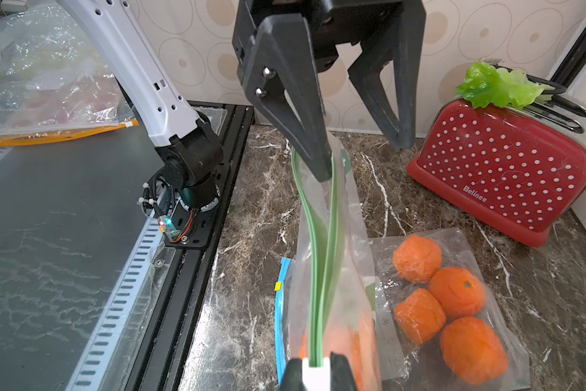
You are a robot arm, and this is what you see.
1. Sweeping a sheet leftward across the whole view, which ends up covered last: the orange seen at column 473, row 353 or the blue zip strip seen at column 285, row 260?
the blue zip strip
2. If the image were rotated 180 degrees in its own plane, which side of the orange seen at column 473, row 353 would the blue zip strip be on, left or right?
right
